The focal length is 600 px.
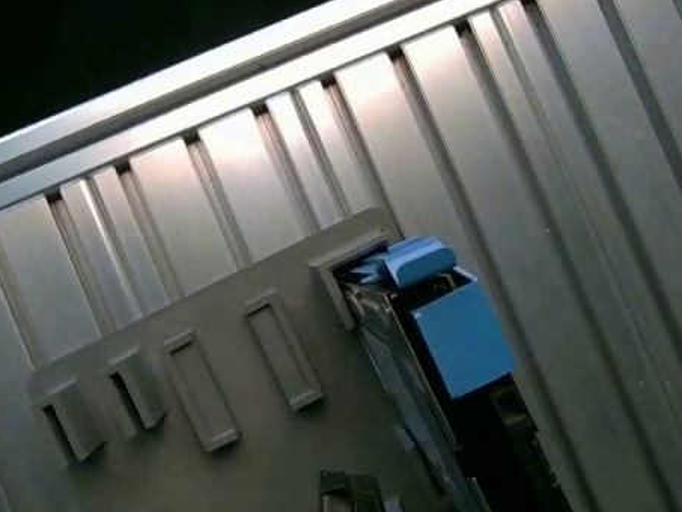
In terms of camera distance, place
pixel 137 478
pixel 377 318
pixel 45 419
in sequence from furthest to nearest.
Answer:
pixel 137 478 → pixel 45 419 → pixel 377 318

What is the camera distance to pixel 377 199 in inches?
12.62

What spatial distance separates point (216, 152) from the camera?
31.2cm

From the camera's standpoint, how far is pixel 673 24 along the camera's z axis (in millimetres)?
332

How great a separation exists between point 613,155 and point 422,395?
0.21m

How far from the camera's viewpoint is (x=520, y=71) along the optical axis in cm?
32.8

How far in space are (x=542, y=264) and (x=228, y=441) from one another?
0.19 meters

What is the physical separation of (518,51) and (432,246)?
209 mm

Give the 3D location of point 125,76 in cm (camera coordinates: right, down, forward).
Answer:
(-40.3, -33.7, 108.6)

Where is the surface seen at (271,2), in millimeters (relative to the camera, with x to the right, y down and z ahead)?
(-131, -478, 1105)

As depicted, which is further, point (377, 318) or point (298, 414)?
point (298, 414)

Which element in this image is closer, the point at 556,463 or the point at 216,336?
the point at 216,336

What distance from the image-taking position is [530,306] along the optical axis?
32.5cm

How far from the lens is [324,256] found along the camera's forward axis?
0.994 ft

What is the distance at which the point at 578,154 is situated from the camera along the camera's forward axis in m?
0.33

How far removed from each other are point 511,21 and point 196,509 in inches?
12.12

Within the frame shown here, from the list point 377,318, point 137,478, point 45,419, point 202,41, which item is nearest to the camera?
point 377,318

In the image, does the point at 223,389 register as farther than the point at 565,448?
No

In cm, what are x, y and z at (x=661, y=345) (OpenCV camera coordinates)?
(17.3, 4.8, 33.0)

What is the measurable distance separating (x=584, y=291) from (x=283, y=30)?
214 millimetres

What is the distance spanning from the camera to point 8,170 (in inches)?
11.93

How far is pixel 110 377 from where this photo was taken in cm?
28.0

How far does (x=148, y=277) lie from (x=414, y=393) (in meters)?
0.17
